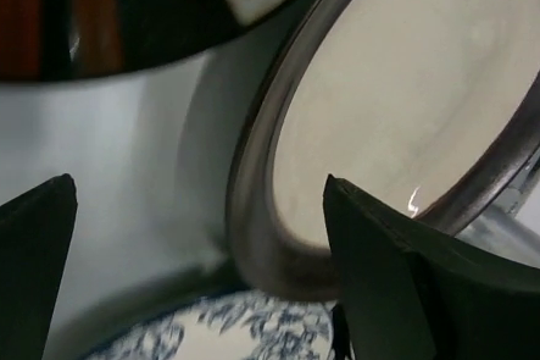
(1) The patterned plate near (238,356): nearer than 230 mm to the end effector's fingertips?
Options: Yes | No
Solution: Yes
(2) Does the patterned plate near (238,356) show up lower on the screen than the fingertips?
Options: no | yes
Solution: yes
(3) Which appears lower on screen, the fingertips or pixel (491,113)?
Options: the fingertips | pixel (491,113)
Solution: the fingertips
